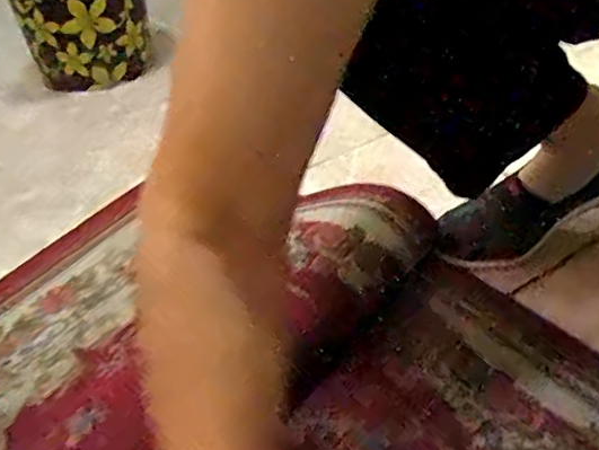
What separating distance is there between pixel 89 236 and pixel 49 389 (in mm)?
239

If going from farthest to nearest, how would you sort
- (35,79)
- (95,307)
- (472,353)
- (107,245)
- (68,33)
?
1. (35,79)
2. (68,33)
3. (107,245)
4. (95,307)
5. (472,353)

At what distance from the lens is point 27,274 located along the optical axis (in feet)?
2.174

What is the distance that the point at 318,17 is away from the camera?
0.239 meters

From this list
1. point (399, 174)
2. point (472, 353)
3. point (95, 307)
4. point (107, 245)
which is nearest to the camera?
point (472, 353)

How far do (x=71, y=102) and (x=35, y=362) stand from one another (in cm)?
58.2

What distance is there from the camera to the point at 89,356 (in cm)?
52.3

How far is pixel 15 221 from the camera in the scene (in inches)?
29.88

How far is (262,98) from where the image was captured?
0.849ft

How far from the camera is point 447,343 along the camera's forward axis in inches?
21.11

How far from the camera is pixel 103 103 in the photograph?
999 millimetres

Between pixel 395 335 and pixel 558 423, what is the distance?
13.8 cm

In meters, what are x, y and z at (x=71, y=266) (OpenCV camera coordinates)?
(-0.242, 0.044, 0.668)

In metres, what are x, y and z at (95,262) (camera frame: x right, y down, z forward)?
(-0.218, 0.039, 0.673)

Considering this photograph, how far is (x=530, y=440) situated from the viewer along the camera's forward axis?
1.588 feet

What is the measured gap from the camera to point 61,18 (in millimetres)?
942

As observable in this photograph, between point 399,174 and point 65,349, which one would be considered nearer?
point 65,349

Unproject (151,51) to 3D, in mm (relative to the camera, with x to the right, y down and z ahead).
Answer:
(-252, -297, 1052)

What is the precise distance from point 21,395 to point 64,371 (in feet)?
0.117

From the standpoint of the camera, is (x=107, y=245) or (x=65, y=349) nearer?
(x=65, y=349)

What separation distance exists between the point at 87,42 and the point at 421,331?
2.360 ft

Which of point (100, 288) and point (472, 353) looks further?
point (100, 288)

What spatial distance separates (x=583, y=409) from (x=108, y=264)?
0.466m
